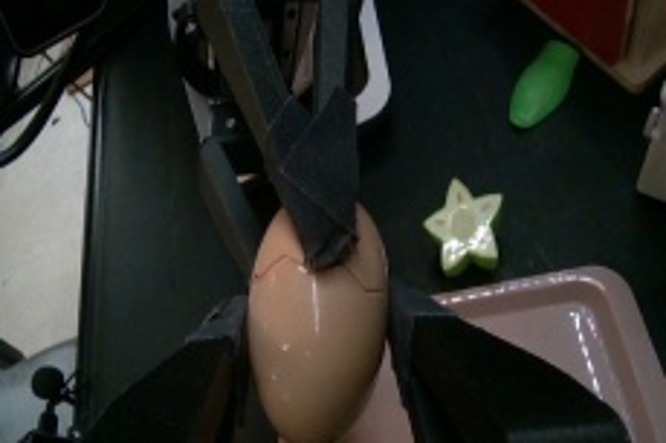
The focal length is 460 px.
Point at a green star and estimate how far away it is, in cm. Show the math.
Location: (461, 224)
Edges: (424, 224), (493, 231)
Span in the image = sqrt((493 - 424)**2 + (231 - 224)**2) = 69 px
Real span ~ 4.1 cm
Distance from the camera = focal length * real span / span in the image = 460 * 4.1 / 69 = 27.3 cm
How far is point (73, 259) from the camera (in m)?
1.699
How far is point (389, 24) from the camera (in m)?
0.417
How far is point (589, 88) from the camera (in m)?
0.308
